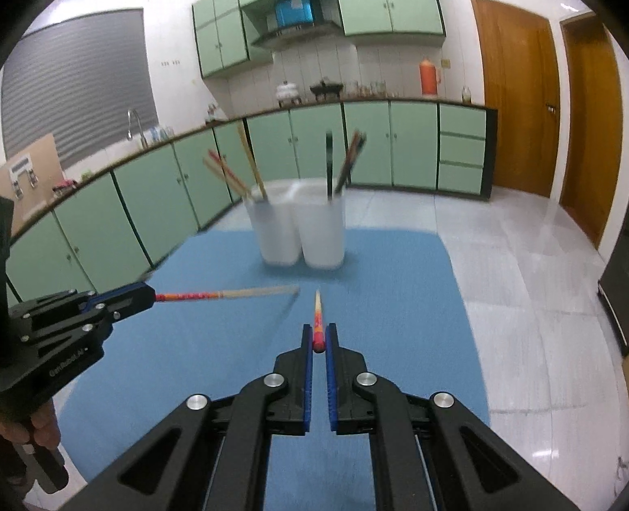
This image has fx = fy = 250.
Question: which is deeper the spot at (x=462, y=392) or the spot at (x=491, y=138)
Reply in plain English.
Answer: Measured from the camera, the farther of the spot at (x=462, y=392) and the spot at (x=491, y=138) is the spot at (x=491, y=138).

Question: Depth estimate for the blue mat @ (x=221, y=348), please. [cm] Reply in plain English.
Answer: From the lens, the blue mat @ (x=221, y=348) is about 29.4 centimetres away.

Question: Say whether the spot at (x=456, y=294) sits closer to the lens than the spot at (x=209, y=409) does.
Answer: no

